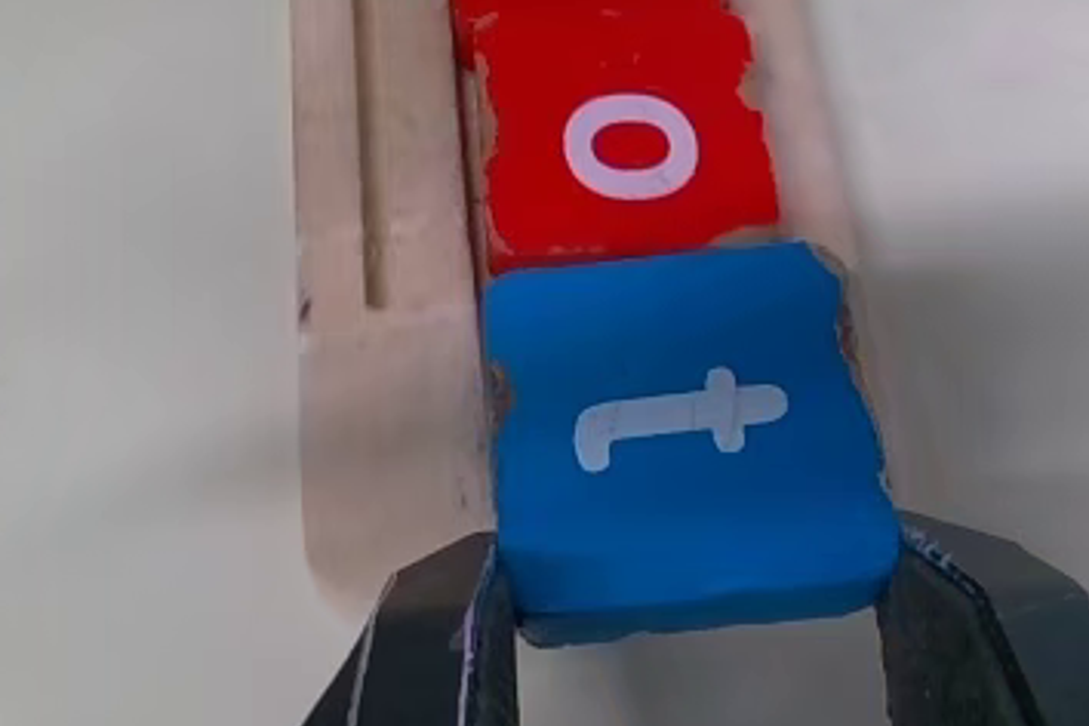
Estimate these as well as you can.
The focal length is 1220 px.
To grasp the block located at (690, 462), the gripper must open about 3.0 centimetres.
